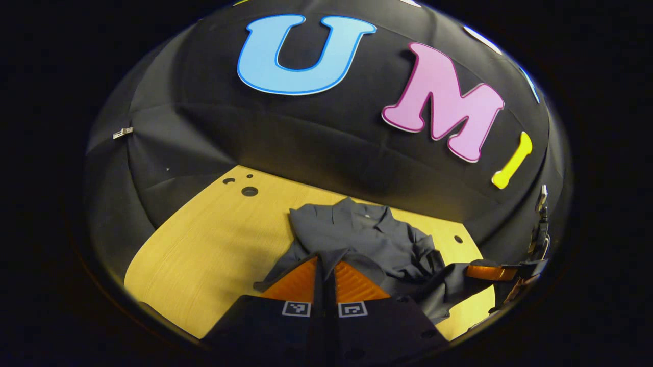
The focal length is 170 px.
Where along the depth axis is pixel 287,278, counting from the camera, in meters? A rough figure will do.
0.10 meters.
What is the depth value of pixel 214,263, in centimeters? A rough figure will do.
25 centimeters.
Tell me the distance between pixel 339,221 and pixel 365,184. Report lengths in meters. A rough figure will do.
0.17 meters.
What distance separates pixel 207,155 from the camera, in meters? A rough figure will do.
0.51 meters.
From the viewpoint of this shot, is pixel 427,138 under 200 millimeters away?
No.
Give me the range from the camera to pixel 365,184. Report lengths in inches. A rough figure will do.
21 inches.
